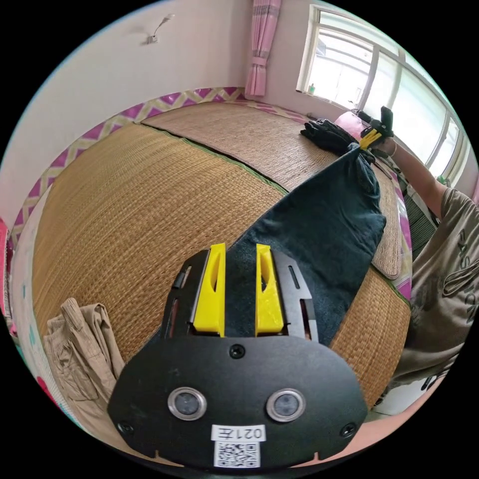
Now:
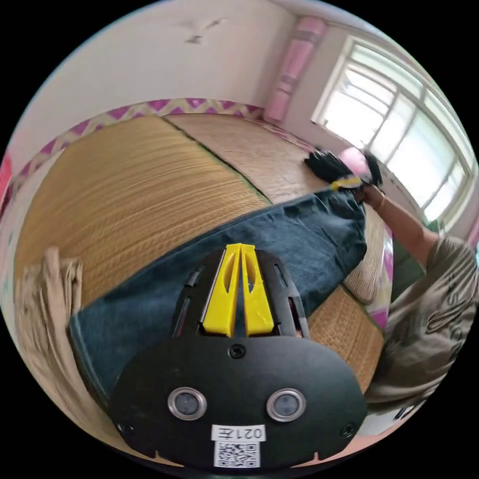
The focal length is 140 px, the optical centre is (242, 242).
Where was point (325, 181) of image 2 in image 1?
[329, 152]
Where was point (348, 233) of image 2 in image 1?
[366, 207]
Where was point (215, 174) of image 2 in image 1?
[216, 170]
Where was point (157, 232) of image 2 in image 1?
[174, 253]
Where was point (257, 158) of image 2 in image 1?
[253, 141]
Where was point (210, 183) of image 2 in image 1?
[214, 182]
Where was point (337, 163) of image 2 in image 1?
[336, 130]
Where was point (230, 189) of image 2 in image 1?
[237, 184]
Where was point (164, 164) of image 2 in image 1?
[158, 172]
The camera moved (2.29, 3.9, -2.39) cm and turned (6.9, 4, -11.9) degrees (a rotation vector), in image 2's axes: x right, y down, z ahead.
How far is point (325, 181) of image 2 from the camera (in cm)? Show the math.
Match in image 1: (329, 152)
Lens distortion: too large to triangulate
Depth ≈ 68.2 cm
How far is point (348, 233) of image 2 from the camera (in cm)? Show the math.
Match in image 1: (366, 207)
Lens distortion: too large to triangulate
Depth ≈ 36.5 cm
